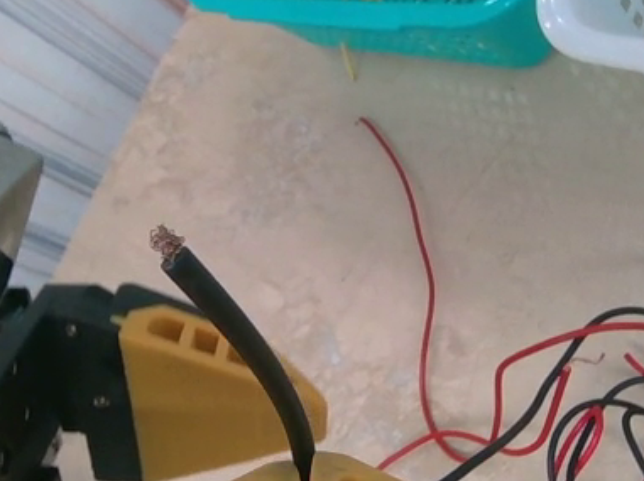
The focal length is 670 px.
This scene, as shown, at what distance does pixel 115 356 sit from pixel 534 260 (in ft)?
0.834

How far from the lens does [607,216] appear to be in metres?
0.354

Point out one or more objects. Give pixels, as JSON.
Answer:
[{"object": "loose red cable", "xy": [425, 257]}]

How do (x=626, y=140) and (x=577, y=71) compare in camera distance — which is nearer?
(x=626, y=140)

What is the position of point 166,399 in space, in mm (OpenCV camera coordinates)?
(-45, 46, 189)

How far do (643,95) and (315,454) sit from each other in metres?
0.343

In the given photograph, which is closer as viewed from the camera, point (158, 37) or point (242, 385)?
point (242, 385)

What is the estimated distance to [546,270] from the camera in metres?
0.362

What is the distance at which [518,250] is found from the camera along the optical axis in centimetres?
37.5

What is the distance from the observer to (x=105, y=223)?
60.7cm

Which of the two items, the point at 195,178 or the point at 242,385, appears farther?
the point at 195,178

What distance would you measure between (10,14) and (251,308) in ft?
1.206

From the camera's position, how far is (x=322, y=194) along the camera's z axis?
0.471 metres

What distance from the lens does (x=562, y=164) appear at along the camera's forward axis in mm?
378

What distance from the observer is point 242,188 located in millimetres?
519

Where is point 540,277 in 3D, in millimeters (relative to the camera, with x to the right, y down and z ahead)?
(118, 20, 363)

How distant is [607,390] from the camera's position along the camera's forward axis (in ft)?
1.066

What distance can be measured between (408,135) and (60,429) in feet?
1.034
